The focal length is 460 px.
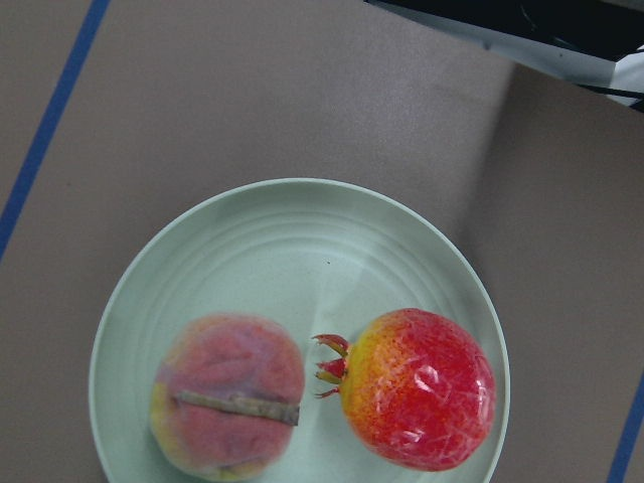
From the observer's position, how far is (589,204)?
29.4 cm

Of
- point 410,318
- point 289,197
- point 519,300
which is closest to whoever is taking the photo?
point 410,318

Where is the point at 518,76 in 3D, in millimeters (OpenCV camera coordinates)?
(126, -104, 296)

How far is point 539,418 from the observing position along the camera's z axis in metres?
0.285

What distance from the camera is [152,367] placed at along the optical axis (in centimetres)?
26.5

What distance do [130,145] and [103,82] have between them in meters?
0.043

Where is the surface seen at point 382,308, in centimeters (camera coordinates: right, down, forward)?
(3.6, 4.1, 27.6)

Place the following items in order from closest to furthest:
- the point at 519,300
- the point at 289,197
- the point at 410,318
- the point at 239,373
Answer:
the point at 239,373 < the point at 410,318 < the point at 289,197 < the point at 519,300

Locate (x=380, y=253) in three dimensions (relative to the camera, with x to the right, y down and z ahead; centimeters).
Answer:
(3.5, 0.8, 27.5)

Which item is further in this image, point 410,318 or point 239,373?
point 410,318

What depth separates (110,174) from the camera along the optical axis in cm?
28.1

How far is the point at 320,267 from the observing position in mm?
276

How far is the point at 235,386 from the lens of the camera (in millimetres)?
203

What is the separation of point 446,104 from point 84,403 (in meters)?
0.285

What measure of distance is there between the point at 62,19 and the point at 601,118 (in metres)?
0.344

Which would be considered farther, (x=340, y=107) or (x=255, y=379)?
(x=340, y=107)

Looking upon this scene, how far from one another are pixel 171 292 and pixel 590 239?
10.19 inches

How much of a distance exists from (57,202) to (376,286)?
198 millimetres

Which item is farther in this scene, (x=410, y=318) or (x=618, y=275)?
(x=618, y=275)

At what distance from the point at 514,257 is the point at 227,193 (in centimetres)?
17.9

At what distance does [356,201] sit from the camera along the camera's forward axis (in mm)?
267

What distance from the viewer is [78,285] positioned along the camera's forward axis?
0.276 meters

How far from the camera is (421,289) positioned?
27.3 centimetres
